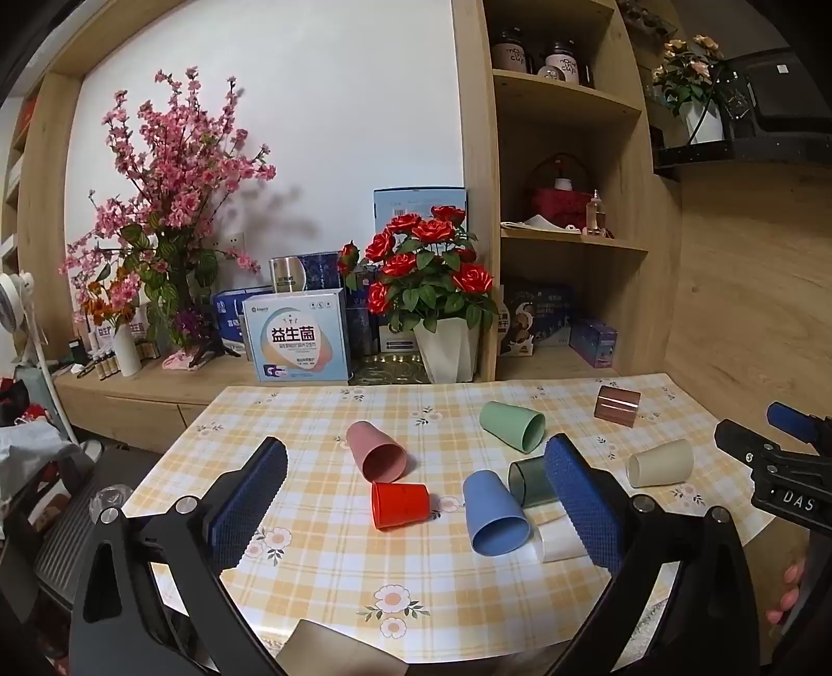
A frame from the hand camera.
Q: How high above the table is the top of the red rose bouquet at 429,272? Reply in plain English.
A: Its top is 374 millimetres up.
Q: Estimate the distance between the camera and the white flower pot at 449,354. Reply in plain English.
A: It's about 736 millimetres away.
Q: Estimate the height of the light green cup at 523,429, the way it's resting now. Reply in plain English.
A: Its top is 69 millimetres up.
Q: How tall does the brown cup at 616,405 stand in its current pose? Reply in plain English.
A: It stands 61 millimetres high.
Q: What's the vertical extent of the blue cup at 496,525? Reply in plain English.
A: Its top is 73 millimetres up.
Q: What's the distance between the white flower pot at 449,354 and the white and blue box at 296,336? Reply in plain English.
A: Approximately 394 millimetres.
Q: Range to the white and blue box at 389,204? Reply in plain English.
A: The white and blue box at 389,204 sits about 869 millimetres away.
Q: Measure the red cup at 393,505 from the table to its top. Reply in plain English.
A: I'd say 63 millimetres.
